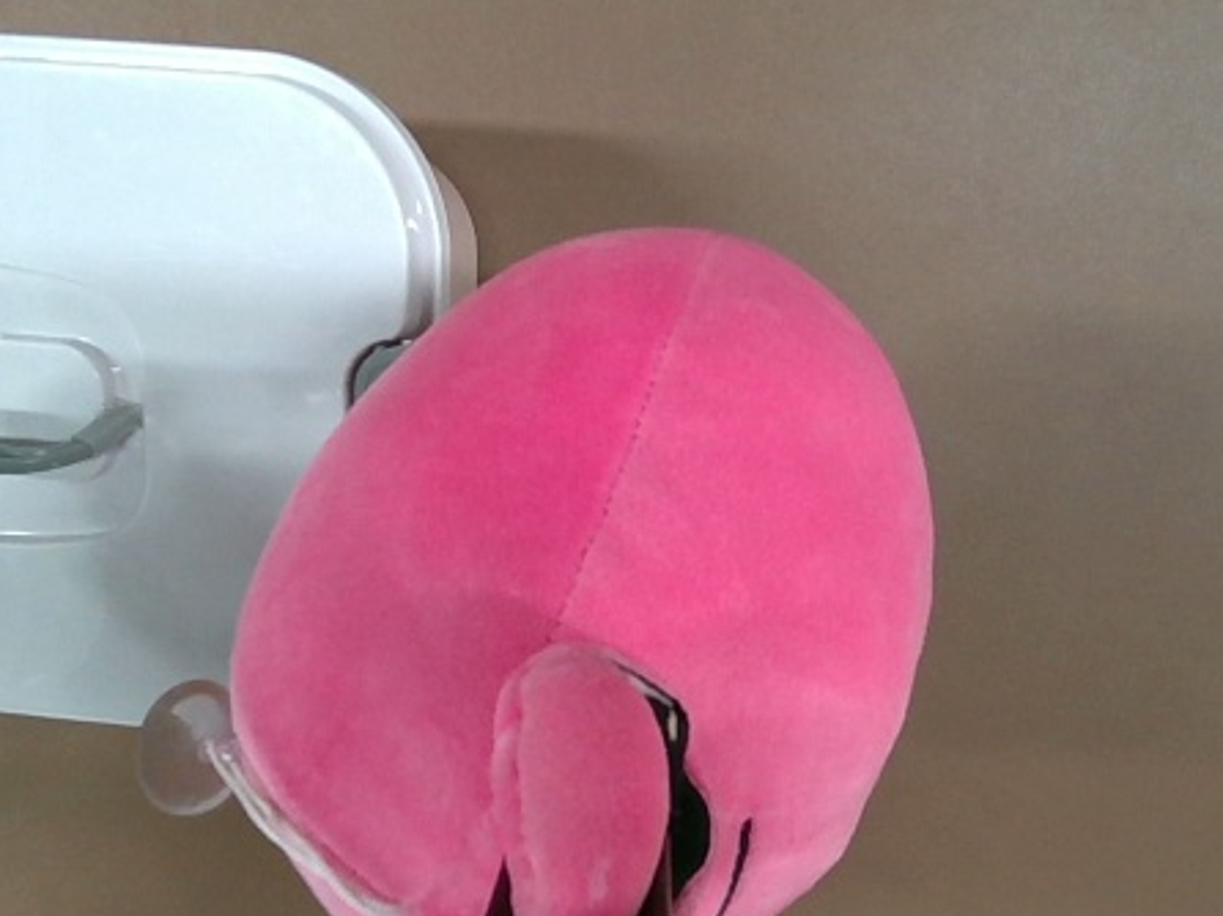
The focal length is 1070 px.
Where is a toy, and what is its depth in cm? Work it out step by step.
Position in the image: (618, 519)
Endpoints: (344, 426), (840, 850)
Size in the image = √((840 - 344)² + (850 - 426)²) = 653 px
Real size ≈ 11.0 cm
Depth = focal length · real size / size in the image = 1070 · 11.0 / 653 = 18.0 cm
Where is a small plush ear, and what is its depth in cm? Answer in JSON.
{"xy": [582, 777], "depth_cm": 12.7}
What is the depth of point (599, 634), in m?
0.162
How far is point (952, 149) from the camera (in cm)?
45.1
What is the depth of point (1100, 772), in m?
0.518
